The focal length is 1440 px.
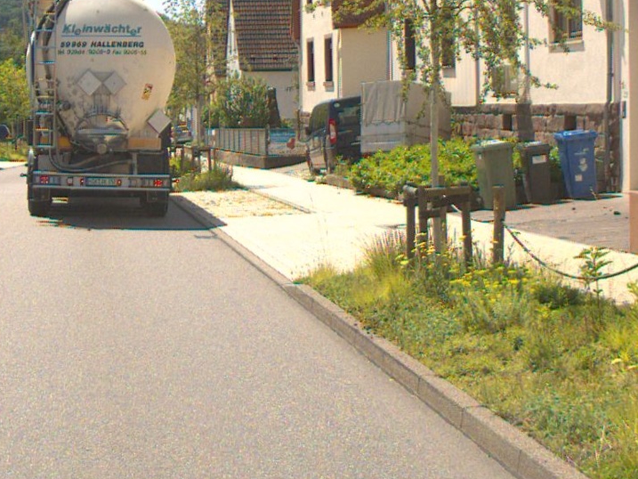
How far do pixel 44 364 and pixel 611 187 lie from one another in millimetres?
16690

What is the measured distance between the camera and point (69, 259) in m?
17.2

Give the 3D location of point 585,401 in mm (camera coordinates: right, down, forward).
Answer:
(1280, 742, 7302)

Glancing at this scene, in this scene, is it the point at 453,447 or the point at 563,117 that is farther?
the point at 563,117

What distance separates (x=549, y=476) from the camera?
6.55 metres

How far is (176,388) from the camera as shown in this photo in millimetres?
8813

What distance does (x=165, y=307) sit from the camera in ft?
42.0

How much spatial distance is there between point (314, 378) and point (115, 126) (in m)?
14.4

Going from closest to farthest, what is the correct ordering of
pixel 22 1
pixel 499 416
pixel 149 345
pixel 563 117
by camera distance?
1. pixel 499 416
2. pixel 149 345
3. pixel 22 1
4. pixel 563 117

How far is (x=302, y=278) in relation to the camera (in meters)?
14.6

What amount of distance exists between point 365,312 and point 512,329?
1.54 meters

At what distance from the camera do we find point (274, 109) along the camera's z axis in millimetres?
71253

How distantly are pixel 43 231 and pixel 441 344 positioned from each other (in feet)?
41.9

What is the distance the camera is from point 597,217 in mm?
21102

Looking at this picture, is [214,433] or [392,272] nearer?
[214,433]

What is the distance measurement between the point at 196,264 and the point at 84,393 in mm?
8416

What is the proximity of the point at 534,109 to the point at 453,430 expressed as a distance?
21490mm

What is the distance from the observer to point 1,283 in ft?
47.3

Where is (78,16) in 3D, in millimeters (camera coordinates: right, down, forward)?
(-3875, -3425, 22867)

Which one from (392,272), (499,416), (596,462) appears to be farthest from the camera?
(392,272)

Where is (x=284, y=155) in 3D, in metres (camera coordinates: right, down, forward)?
(-1.15, -2.65, 48.07)

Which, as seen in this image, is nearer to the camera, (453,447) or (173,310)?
(453,447)

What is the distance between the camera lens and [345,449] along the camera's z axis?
288 inches
